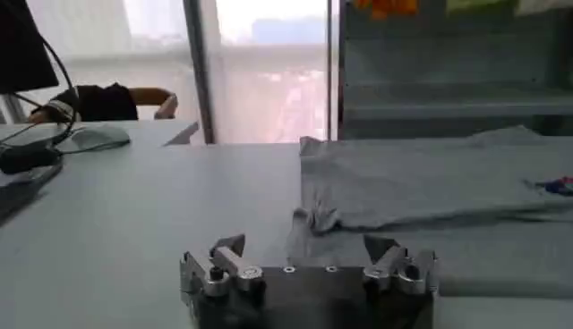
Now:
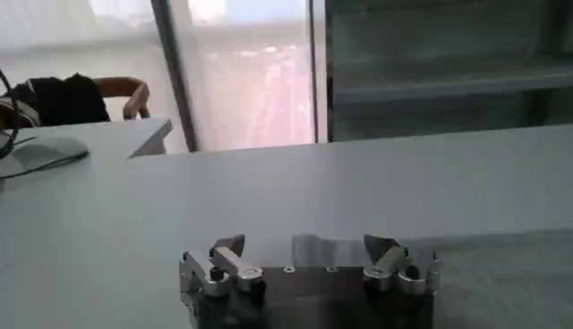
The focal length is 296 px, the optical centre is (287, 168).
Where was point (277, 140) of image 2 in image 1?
hidden
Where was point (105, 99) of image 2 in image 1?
[137, 107]
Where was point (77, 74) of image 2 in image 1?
[116, 83]
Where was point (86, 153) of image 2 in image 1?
[128, 140]
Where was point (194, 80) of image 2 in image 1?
[219, 94]
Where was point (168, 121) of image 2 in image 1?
[195, 122]
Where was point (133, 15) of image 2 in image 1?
[166, 35]
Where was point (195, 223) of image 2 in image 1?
[215, 188]
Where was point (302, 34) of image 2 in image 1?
[320, 57]
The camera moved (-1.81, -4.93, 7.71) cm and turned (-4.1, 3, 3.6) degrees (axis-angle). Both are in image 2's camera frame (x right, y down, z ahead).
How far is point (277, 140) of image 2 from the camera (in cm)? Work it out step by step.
In image 1: hidden, so can't triangulate
Estimated depth: about 164.7 cm
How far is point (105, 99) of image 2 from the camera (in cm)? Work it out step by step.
In image 1: (137, 107)
Lens distortion: small
With the camera's turn undone = (137, 107) rotated by (4.1, -3, -3.6) degrees = (110, 93)
Shift in y = 93 - 99 = -6 px, too small to triangulate
Estimated depth: about 148.3 cm
